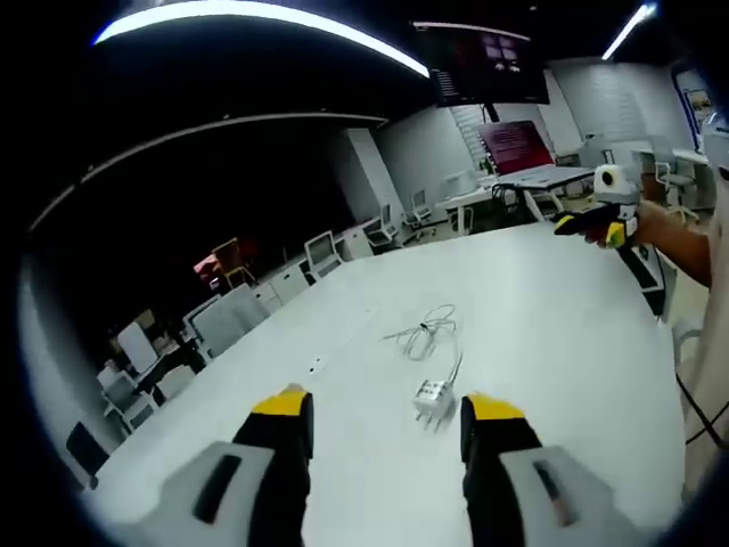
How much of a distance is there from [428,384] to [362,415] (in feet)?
0.36

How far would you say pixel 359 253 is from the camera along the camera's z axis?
10.032ft

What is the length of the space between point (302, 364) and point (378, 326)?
0.633 feet

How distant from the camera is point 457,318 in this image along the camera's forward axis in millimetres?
425

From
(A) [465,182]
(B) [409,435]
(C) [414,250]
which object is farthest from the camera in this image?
(A) [465,182]

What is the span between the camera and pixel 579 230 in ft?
0.89

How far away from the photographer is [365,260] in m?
1.18

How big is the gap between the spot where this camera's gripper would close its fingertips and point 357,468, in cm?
19.3

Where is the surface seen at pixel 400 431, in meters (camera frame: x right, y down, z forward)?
(0.022, 0.183, 0.253)

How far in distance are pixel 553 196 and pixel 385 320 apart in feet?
7.36

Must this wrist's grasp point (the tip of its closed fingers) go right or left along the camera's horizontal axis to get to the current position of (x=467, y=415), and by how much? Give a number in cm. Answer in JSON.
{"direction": "right", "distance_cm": 4.1}

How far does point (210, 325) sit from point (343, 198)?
3.67m

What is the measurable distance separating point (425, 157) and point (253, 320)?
163.75 inches

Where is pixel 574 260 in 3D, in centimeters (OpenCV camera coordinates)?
(41.5, -4.6, 39.3)

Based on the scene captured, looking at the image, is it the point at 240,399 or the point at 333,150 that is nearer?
the point at 240,399

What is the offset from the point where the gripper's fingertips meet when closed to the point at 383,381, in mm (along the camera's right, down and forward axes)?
(5, 104, 228)

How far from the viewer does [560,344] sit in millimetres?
249

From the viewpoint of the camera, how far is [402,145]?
4217 mm

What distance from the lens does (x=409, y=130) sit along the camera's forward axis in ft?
13.14

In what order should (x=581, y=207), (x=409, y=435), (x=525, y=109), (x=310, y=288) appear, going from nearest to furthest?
(x=409, y=435), (x=310, y=288), (x=581, y=207), (x=525, y=109)

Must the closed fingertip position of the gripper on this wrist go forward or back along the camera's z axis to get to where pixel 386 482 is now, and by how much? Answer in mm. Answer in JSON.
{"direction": "forward", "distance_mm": 65}

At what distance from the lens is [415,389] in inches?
12.22

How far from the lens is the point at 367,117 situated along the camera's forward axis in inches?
133.78

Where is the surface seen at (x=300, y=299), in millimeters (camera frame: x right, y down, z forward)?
(-362, 76, 1018)

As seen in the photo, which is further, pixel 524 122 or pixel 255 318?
pixel 255 318

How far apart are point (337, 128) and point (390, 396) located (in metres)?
4.51

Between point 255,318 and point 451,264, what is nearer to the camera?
point 451,264
